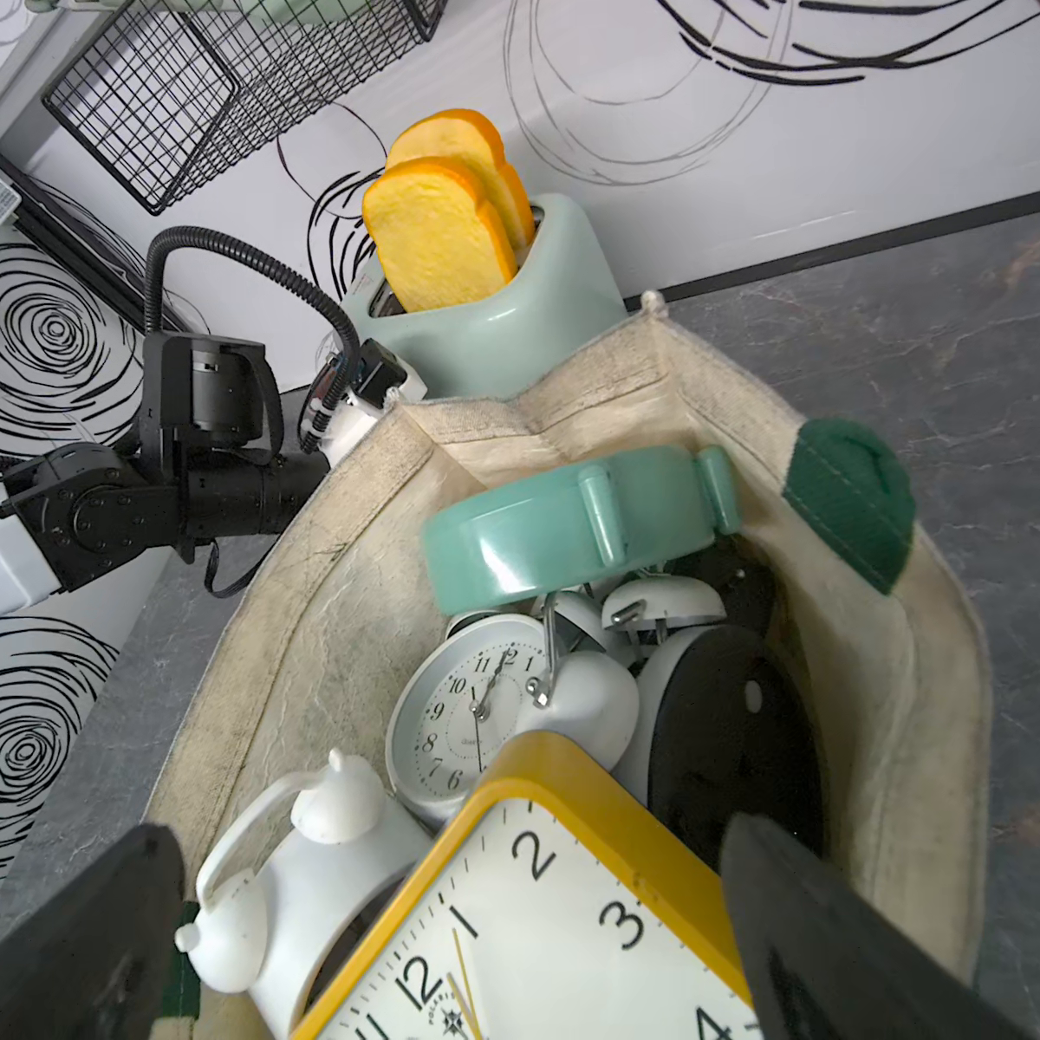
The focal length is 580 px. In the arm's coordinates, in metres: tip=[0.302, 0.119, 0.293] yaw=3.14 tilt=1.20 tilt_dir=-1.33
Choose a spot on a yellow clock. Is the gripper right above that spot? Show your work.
Yellow clock: at (565, 907)
Where the gripper would land: (619, 912)
Gap right in the picture ≈ -0.014 m
Gap up in the picture ≈ 0.002 m
Picture right, in the arm's axes = (cos(yaw), sin(yaw)) = (cos(3.14), sin(3.14)) = (-1.000, 0.002)
Picture up, in the arm's axes = (-sin(yaw), cos(yaw)) = (-0.002, -1.000)
Move = gap right × picture right + gap up × picture up = -0.014 × (-1.000, 0.002) + 0.002 × (-0.002, -1.000) = (0.014, -0.002) m
Target = tip + move = (0.302, 0.119) + (0.014, -0.002) = (0.316, 0.117) m
Distance to move = √(0.014² + (-0.002)²) = 0.014 m
Lined up (within 0.02 m)? 0.014 < 0.02, so yes
